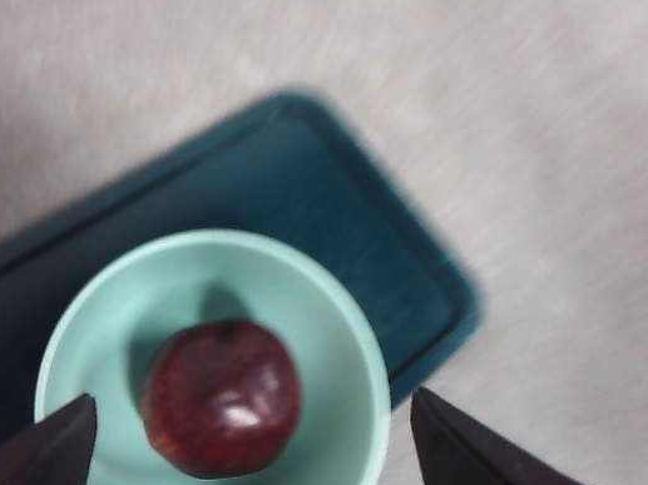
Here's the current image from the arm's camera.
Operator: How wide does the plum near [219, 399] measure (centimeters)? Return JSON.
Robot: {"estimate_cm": 6.2}
